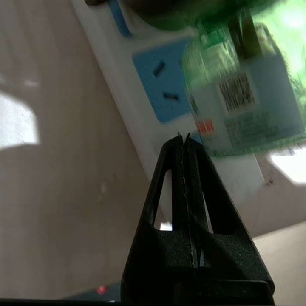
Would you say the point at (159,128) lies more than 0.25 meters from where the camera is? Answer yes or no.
No
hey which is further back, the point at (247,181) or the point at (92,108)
The point at (247,181) is further away.
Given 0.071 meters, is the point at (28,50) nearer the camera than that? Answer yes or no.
No
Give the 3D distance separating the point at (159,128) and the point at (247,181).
Around 0.070 meters, point to point.
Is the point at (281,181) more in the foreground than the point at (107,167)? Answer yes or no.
No
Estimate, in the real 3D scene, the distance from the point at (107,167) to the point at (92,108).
I'd say 0.032 meters.
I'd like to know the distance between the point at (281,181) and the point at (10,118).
About 0.185 meters, straight-line.
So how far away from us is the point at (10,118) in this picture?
Its depth is about 0.133 meters.
